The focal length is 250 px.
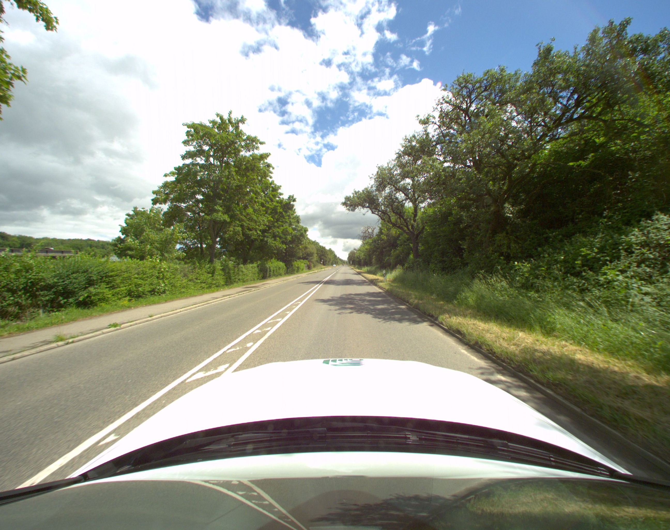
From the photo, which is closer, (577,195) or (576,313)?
(576,313)

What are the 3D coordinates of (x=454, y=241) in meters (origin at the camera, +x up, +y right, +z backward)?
(1.30, 6.96, -15.18)

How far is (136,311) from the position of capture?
9.57m

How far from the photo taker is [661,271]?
5.48 m

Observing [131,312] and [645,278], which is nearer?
[645,278]

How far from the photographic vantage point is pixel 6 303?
25.1ft

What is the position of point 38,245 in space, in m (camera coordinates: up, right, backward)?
(0.60, -10.37, -8.64)

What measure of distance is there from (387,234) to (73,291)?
100 feet

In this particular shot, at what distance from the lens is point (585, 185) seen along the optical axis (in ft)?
38.0

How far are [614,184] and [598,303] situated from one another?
7476mm

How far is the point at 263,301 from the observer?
447 inches

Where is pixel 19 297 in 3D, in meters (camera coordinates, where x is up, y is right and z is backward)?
(-1.04, -9.95, -7.80)

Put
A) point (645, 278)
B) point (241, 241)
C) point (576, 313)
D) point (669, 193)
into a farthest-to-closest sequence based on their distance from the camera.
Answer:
point (241, 241), point (669, 193), point (645, 278), point (576, 313)

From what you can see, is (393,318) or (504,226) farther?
(504,226)

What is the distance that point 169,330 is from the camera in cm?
663

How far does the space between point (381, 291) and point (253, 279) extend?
17709mm

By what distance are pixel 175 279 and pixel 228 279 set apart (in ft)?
21.7

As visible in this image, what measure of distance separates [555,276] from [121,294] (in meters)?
17.0

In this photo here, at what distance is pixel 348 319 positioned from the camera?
6.95 meters

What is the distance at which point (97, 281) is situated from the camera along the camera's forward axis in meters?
10.3

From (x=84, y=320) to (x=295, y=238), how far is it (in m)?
34.9

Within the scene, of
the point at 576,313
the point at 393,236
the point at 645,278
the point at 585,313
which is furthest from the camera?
the point at 393,236

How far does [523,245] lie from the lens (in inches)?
398
